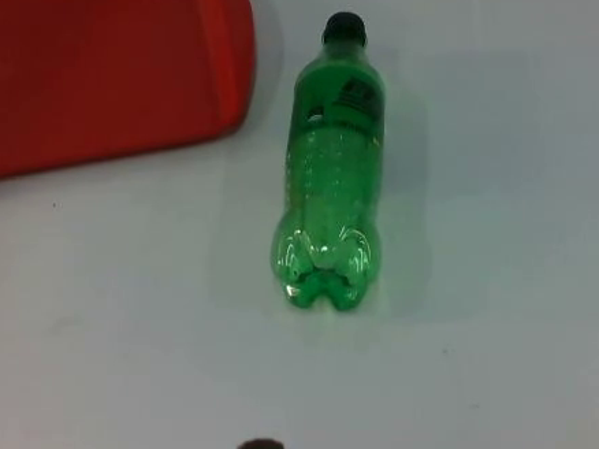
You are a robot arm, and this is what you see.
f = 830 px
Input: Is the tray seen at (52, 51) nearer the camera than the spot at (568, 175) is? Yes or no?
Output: no
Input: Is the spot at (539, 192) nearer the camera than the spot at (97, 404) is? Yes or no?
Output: no
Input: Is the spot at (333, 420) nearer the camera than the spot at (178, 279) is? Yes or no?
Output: yes
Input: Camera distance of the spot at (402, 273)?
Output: 19.6 in from the camera.
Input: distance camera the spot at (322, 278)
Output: 18.0 in from the camera.
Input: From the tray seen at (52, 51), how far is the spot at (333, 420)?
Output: Roughly 15.7 in.
